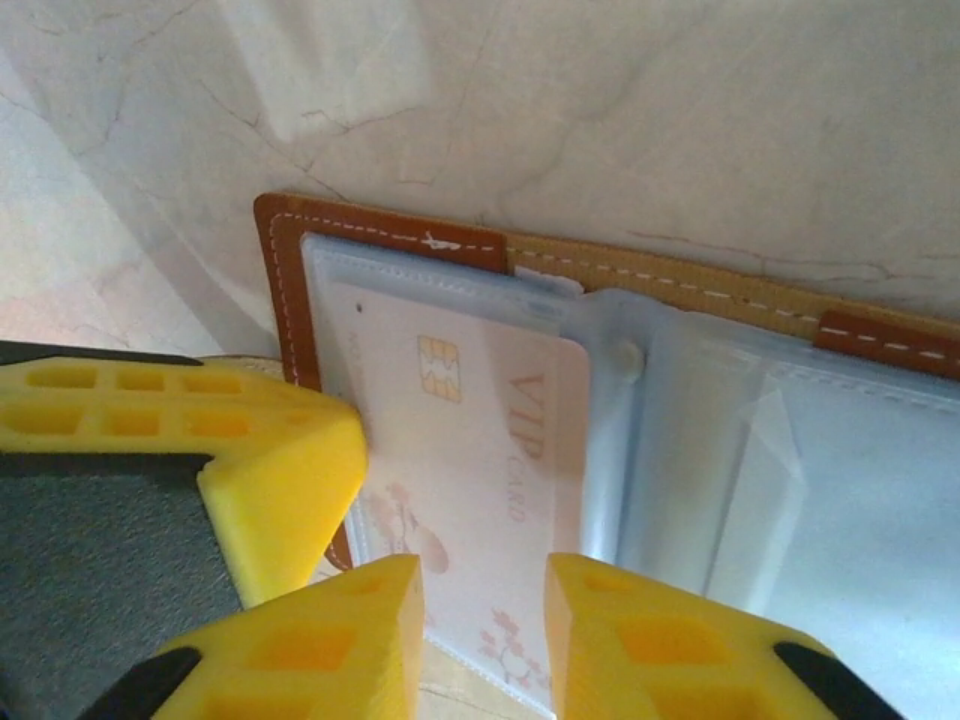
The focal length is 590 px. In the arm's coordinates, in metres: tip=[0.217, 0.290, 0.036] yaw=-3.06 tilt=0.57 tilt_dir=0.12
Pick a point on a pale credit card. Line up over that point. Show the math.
Pale credit card: at (480, 435)
Where the gripper would land: (524, 530)
Error right in the image ≈ -0.009 m
Error up in the image ≈ 0.017 m
Image right, in the arm's axes = (cos(yaw), sin(yaw)) = (cos(-3.06), sin(-3.06)) = (-0.997, -0.082)
Image up, in the arm's axes = (-sin(yaw), cos(yaw)) = (0.082, -0.997)
Move = error right × image right + error up × image up = -0.009 × (-0.997, -0.082) + 0.017 × (0.082, -0.997) = (0.010, -0.016) m
Target = tip + move = (0.217, 0.290) + (0.010, -0.016) = (0.227, 0.274) m
Distance to move = √(0.010² + (-0.016)²) = 0.019 m
Lined up before the move (within 0.02 m)? 0.019 < 0.02, so yes
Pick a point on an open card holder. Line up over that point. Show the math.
Open card holder: at (383, 228)
Where the gripper would land: (524, 530)
Error right in the image ≈ -0.033 m
Error up in the image ≈ 0.047 m
Image right, in the arm's axes = (cos(yaw), sin(yaw)) = (cos(-3.06), sin(-3.06)) = (-0.997, -0.082)
Image up, in the arm's axes = (-sin(yaw), cos(yaw)) = (0.082, -0.997)
Move = error right × image right + error up × image up = -0.033 × (-0.997, -0.082) + 0.047 × (0.082, -0.997) = (0.037, -0.044) m
Target = tip + move = (0.217, 0.290) + (0.037, -0.044) = (0.254, 0.246) m
Distance to move = √(0.037² + (-0.044)²) = 0.057 m
Lined up before the move (within 0.02 m)? 0.057 ≥ 0.02, so no
